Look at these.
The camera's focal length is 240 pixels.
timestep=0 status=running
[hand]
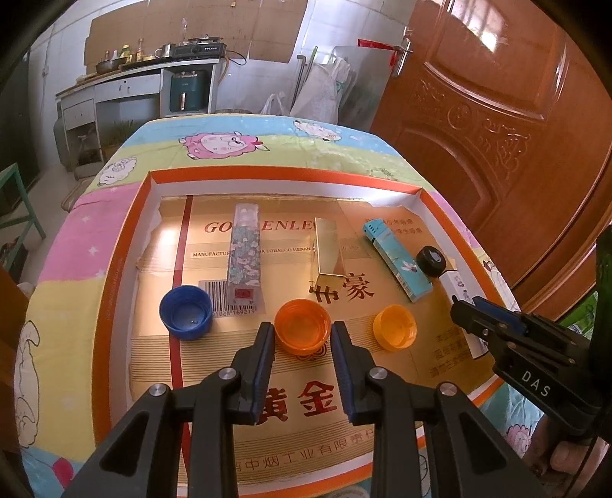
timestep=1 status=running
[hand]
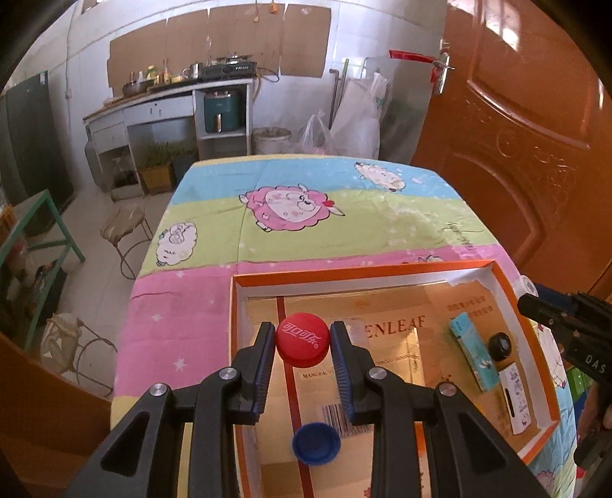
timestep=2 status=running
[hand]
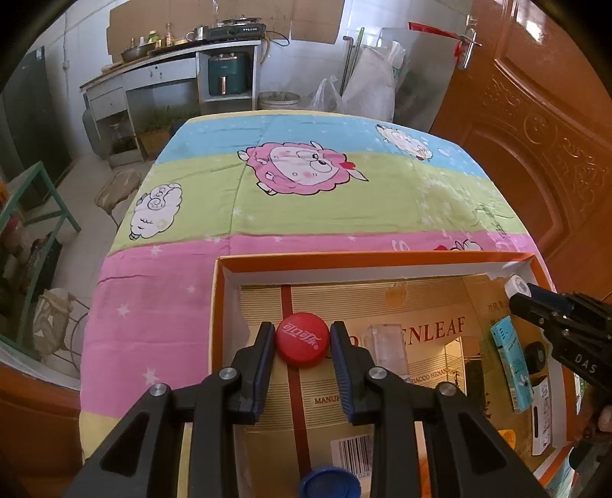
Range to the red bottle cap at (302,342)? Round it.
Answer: About 12 cm.
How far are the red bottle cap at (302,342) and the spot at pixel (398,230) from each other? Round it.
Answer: About 13 cm.
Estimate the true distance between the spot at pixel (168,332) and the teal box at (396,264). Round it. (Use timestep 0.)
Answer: About 17 cm.
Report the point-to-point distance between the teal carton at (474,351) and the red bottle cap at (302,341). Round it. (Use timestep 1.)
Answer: About 17 cm.
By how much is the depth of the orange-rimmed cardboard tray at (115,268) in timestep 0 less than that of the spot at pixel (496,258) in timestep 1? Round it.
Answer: 18 cm.
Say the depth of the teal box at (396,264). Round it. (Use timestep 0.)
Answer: About 18 cm.
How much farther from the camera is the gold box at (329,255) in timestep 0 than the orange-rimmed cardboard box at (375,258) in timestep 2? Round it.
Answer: 2 cm.
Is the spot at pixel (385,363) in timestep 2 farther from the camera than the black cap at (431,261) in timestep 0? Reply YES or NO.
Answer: NO.
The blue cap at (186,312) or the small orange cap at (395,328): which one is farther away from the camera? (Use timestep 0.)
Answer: The small orange cap.
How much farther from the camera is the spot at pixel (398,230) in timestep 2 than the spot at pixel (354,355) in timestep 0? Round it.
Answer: 10 cm.
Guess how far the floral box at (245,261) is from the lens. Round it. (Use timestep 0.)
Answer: About 14 cm.
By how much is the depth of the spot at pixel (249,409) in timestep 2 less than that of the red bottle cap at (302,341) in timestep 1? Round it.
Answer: 5 cm.
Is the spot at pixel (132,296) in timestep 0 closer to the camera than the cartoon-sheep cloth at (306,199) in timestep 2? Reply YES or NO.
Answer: YES.
